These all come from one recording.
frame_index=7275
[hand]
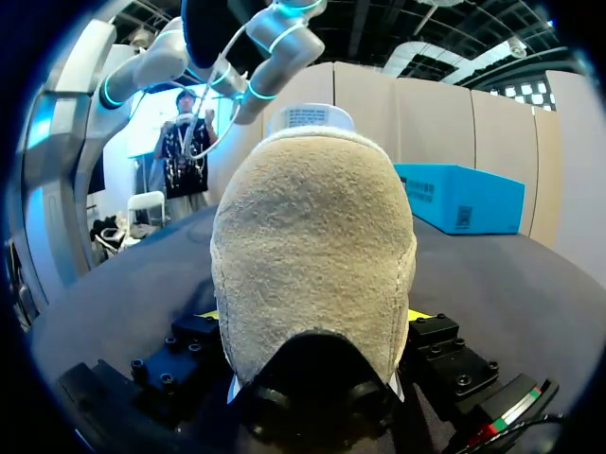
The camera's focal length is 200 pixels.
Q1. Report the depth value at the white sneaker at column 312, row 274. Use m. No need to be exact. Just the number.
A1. 0.06

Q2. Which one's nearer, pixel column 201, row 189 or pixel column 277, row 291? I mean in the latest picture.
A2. pixel column 277, row 291

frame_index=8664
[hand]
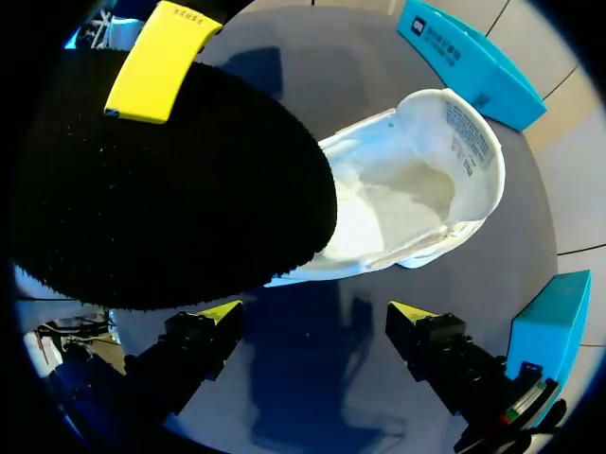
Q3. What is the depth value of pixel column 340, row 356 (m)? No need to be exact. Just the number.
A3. 0.18

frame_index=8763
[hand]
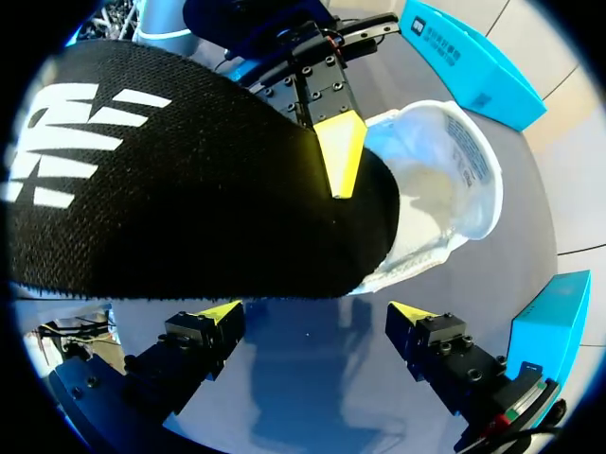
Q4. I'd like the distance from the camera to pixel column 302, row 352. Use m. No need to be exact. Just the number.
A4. 0.18

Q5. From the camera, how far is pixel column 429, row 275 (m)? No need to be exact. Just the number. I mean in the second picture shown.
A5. 0.20

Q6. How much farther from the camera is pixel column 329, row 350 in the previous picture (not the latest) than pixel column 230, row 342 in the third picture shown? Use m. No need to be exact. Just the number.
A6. 0.09

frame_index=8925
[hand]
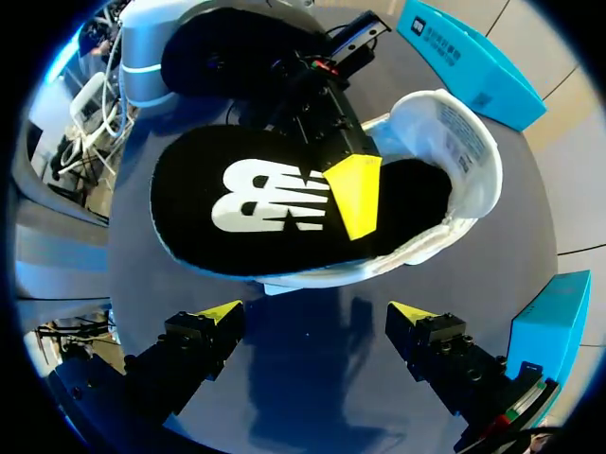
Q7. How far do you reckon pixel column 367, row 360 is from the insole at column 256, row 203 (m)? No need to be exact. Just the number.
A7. 0.20

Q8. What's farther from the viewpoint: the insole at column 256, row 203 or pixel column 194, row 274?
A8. pixel column 194, row 274

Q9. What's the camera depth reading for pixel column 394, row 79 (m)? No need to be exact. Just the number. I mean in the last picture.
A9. 0.25

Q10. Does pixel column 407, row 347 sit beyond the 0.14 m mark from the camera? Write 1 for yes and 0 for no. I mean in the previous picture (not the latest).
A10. 0

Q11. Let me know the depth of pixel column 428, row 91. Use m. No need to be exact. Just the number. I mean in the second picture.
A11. 0.06

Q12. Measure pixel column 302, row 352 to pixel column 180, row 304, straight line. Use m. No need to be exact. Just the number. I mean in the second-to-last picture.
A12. 0.15

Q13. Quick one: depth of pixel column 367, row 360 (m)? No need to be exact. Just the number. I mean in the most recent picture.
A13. 0.18

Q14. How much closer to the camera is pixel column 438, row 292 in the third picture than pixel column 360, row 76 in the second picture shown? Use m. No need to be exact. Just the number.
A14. 0.05

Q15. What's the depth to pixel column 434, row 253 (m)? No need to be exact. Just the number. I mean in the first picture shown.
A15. 0.26

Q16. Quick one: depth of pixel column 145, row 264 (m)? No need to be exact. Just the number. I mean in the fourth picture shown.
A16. 0.18

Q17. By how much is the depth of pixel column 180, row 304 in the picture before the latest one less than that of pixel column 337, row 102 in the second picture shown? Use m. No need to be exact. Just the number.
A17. 0.05

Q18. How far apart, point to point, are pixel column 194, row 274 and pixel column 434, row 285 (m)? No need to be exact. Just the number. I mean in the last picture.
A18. 0.27

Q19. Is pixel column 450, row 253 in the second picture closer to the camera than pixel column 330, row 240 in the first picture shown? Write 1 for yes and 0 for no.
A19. 0

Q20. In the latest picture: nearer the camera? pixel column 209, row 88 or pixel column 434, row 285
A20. pixel column 209, row 88

